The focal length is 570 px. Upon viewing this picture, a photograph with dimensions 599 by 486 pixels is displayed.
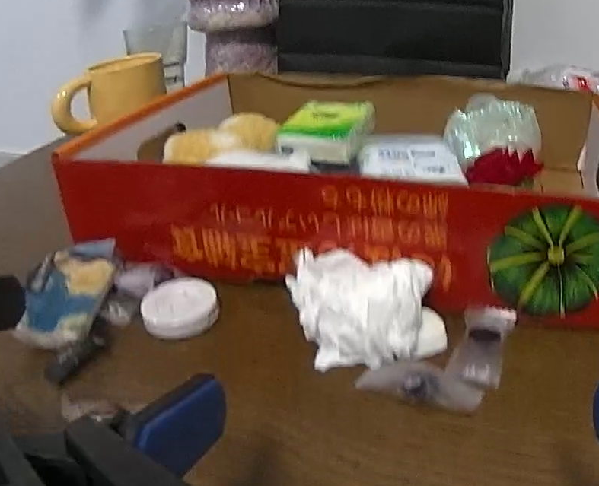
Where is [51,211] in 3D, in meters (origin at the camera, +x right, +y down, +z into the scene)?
(-0.210, -0.026, 0.443)

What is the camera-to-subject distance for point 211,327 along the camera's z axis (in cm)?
28.3

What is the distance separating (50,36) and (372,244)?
0.972 meters

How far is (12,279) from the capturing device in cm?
18.4

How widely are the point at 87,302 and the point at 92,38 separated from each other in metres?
0.805

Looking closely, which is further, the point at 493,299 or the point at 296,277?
the point at 296,277

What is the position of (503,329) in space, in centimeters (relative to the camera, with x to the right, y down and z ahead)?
(9.3, 4.1, 24.7)

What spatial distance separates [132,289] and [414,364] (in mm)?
157

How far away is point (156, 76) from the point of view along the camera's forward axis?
0.625m

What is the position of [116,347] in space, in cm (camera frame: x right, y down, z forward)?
(-9.4, 5.1, 27.4)

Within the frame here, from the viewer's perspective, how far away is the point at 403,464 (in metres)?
0.195

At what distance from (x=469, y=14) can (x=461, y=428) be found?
1.489ft

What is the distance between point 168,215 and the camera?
308 mm

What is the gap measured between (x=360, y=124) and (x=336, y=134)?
1.12 inches

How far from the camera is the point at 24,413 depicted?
0.766 feet

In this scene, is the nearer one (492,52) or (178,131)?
(178,131)

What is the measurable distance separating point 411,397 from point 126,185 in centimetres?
19.2

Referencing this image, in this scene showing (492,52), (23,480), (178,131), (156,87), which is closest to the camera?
(23,480)

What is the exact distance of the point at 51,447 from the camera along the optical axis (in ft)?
0.279

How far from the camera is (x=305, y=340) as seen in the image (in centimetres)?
26.7

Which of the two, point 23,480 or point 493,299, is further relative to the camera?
point 493,299

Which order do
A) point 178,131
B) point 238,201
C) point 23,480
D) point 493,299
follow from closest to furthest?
1. point 23,480
2. point 493,299
3. point 238,201
4. point 178,131

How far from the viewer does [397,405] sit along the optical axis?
0.222 meters
